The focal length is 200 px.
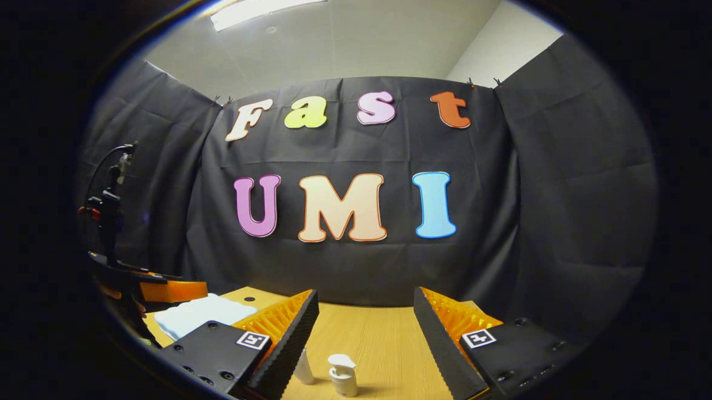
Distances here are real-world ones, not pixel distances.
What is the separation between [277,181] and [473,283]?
3.323 feet

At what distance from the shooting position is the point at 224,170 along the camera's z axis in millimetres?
905

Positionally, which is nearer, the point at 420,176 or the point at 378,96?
the point at 420,176

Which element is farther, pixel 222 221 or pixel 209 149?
pixel 209 149

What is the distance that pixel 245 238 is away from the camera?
2.690ft

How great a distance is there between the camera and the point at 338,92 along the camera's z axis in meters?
0.97

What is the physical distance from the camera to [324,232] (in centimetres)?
78.3

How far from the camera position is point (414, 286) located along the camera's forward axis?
0.70 m

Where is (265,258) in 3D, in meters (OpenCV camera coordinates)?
(-0.424, 0.301, 0.798)

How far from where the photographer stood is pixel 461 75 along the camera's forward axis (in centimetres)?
142.2

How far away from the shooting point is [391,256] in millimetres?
730

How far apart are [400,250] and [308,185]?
19.35 inches

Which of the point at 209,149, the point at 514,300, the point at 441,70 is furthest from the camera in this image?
the point at 441,70

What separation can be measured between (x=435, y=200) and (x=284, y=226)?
651 mm

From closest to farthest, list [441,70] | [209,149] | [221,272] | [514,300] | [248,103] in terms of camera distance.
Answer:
[514,300] < [221,272] < [209,149] < [248,103] < [441,70]

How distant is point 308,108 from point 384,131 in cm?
45.5

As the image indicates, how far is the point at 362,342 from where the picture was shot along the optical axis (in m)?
0.46

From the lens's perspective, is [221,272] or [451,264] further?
[221,272]

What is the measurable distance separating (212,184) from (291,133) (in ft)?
1.84

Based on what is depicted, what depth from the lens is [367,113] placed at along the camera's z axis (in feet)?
2.97

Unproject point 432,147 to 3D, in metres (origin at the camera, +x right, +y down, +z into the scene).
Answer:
(0.342, -0.276, 0.807)

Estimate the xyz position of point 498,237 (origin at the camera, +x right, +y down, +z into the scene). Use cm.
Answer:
(61.3, 18.2, 66.2)

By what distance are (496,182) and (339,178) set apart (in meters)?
0.71
